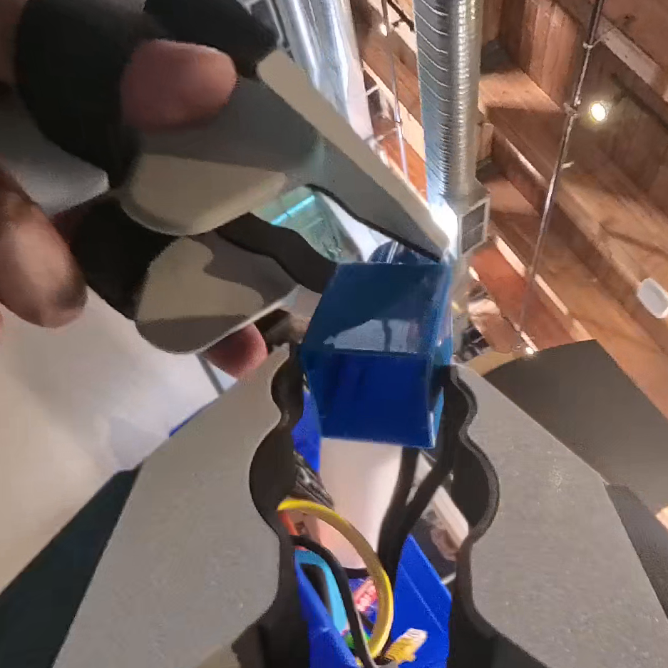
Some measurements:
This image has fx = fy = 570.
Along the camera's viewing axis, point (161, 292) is 17.9 cm out.
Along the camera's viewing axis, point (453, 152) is 429.6 cm out.
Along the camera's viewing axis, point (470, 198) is 476.5 cm out.
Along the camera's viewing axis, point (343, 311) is 14.3 cm out.
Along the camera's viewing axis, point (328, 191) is 15.9 cm out.
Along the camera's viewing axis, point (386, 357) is 12.9 cm out.
